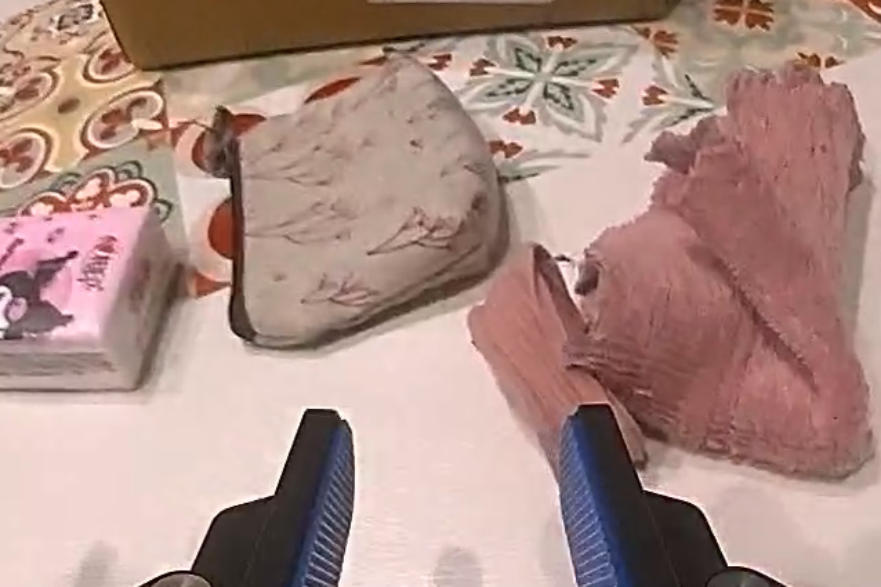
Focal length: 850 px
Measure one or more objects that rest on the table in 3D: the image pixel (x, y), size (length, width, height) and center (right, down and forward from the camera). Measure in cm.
1. pink cloth: [713, 314]; [10.2, 6.5, 6.1]; [7.2, -1.3, 19.5] cm

